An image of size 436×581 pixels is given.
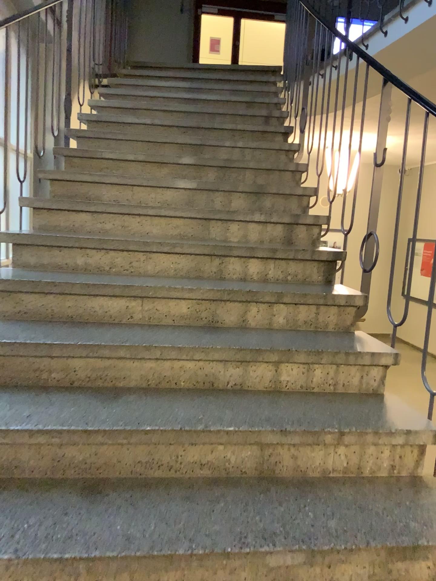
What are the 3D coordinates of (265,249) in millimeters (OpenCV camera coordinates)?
(234, -166, 2324)

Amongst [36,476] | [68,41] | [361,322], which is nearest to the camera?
[36,476]

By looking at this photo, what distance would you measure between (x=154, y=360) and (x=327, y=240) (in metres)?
1.24

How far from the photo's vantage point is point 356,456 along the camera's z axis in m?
1.50

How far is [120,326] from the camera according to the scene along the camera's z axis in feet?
6.32

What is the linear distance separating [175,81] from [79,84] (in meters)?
1.37

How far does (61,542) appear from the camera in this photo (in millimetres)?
1132

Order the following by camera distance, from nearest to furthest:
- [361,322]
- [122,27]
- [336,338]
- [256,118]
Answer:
1. [336,338]
2. [361,322]
3. [256,118]
4. [122,27]

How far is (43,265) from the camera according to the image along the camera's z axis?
2.19 m

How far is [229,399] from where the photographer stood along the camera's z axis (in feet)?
5.39

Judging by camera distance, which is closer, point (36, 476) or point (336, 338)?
point (36, 476)

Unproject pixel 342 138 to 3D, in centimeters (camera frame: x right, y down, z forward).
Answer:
(67, -77, 255)

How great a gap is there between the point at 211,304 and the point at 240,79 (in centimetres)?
348

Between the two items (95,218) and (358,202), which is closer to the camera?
(358,202)

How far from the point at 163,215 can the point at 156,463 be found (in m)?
1.47

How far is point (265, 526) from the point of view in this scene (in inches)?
48.5

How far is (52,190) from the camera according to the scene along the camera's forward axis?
2754 mm

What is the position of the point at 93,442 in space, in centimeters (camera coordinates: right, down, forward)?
(-36, 46, 139)

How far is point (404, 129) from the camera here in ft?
6.01

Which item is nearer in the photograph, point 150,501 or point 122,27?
point 150,501

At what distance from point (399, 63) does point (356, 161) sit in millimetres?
1942

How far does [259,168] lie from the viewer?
3154 mm

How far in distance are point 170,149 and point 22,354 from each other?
1968 mm
